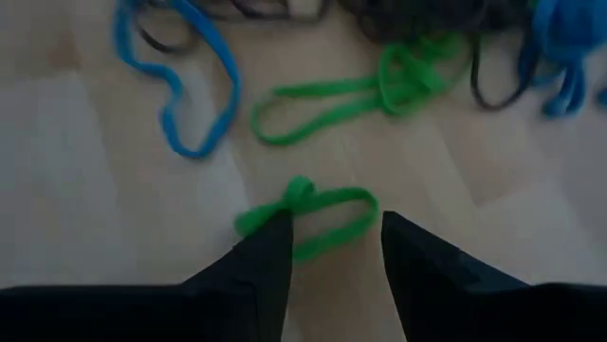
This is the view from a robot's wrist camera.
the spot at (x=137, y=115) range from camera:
11.6 centimetres
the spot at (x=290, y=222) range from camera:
10.0 centimetres
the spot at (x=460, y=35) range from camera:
14.0 centimetres
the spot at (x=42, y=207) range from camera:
10.4 centimetres
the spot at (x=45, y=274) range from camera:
10.0 centimetres
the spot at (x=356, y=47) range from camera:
13.6 centimetres
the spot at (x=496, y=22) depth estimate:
13.8 centimetres
